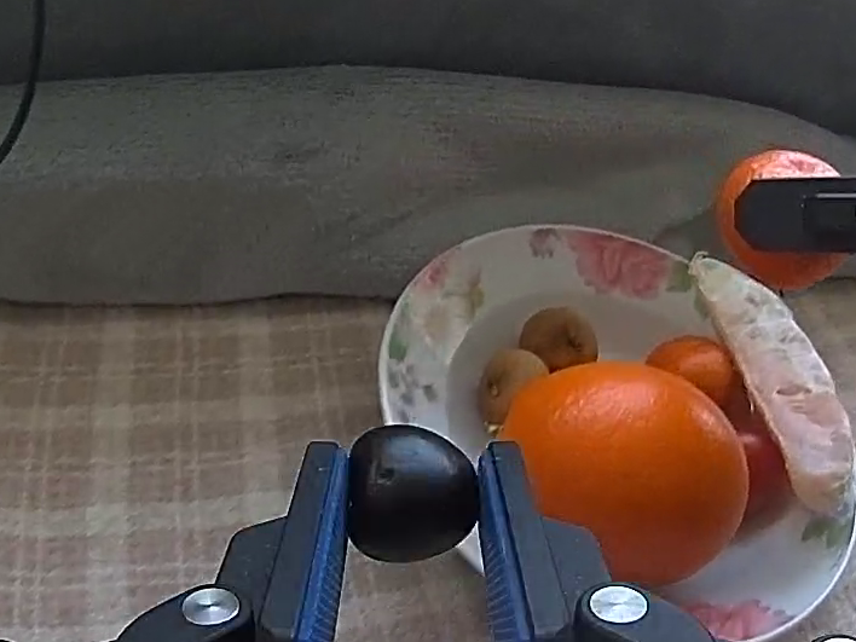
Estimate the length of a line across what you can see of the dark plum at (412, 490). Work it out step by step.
True size ≈ 2.2 cm
Edges: (412, 426), (412, 561)
Size in the image = 561 - 426 = 135 px
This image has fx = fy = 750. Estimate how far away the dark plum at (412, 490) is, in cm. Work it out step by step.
Depth = focal length · true size / size in the image = 750 · 2.2 / 135 = 12.2 cm
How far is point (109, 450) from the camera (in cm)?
21.6
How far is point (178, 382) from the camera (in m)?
0.243
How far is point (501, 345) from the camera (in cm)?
26.7
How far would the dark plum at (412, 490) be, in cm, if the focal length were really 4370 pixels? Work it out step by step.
Depth = focal length · true size / size in the image = 4370 · 2.2 / 135 = 71.2 cm
